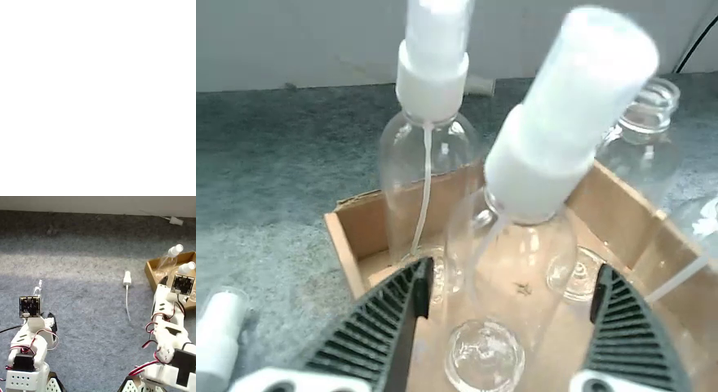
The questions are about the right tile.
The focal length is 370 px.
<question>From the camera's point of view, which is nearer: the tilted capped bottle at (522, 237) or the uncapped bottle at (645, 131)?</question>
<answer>The tilted capped bottle</answer>
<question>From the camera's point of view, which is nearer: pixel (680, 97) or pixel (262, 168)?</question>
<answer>Pixel (262, 168)</answer>
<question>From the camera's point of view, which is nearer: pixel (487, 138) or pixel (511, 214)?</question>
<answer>Pixel (511, 214)</answer>
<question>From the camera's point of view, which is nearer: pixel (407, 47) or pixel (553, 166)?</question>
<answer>Pixel (553, 166)</answer>
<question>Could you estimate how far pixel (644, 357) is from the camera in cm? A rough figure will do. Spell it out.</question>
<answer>Eight centimetres</answer>
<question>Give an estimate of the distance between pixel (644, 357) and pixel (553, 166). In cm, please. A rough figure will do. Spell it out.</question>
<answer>Five centimetres</answer>
